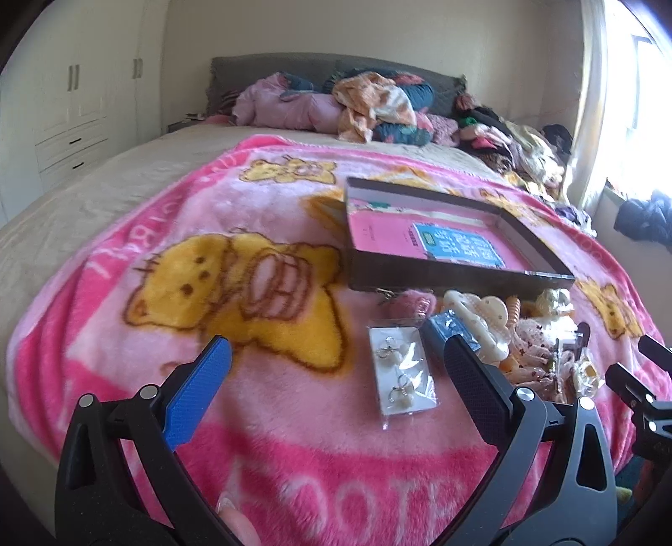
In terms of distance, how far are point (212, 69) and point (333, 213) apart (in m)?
2.31

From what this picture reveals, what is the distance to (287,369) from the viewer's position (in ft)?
0.52

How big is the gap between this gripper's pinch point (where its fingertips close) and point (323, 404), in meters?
0.05

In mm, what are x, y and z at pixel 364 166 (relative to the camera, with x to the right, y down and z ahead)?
(71, -244, 592)

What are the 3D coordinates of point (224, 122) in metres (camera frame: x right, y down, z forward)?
(-0.755, -0.987, 1.453)

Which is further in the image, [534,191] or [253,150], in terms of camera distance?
[534,191]

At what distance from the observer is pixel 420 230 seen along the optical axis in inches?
13.23

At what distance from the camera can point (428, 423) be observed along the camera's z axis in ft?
0.45

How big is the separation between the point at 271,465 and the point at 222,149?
36.30 inches

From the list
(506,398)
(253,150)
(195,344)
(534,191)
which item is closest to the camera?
(506,398)

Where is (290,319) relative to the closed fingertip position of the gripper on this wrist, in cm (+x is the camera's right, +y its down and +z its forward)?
(-3.3, 0.4, 5.7)

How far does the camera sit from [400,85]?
117.5cm

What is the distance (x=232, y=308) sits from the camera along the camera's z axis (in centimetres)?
19.5

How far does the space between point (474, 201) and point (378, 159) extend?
350mm

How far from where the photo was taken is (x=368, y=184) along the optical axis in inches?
15.63

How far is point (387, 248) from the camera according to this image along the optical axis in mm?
294

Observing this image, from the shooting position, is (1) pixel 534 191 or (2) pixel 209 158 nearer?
(2) pixel 209 158

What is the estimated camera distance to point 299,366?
0.16 meters

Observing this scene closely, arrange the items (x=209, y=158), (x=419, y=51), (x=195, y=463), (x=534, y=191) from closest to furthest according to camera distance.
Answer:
(x=195, y=463), (x=209, y=158), (x=534, y=191), (x=419, y=51)

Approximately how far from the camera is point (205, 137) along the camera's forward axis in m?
1.00

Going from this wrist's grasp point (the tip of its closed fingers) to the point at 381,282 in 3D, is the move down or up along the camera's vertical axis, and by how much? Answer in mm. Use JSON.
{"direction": "up", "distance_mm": 22}

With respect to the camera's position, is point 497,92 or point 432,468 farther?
point 497,92

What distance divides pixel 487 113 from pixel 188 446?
2.31 m

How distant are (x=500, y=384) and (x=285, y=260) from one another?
0.21 meters

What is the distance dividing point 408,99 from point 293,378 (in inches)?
53.16

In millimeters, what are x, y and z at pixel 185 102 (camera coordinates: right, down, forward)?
(-1507, -1660, 1891)

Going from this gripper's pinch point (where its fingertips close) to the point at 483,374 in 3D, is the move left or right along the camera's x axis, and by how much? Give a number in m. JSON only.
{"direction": "right", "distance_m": 0.053}
